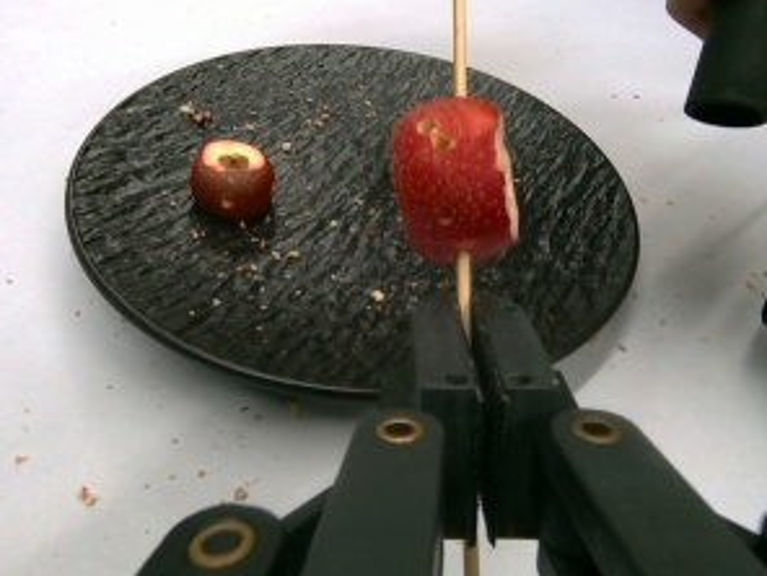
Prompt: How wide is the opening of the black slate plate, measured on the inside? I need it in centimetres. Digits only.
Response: 19.2

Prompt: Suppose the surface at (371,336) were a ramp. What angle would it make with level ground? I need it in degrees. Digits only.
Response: 15

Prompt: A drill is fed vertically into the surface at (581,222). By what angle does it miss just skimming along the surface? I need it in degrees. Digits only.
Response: 73

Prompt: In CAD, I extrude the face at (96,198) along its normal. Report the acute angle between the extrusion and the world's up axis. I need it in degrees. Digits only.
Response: 20

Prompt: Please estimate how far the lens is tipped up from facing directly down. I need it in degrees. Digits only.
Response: 44

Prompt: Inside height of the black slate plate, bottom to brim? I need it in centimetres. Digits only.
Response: 1.4

